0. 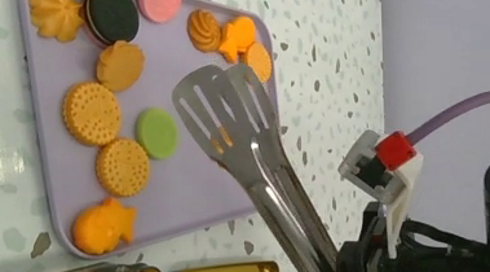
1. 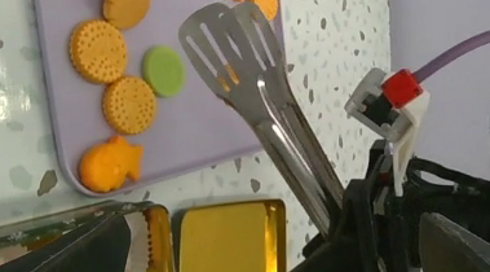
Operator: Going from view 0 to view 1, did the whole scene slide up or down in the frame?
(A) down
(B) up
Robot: (B) up
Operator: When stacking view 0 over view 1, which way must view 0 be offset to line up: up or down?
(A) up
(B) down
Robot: (A) up
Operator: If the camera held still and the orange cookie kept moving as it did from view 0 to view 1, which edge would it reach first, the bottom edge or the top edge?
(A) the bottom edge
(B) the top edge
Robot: (B) the top edge
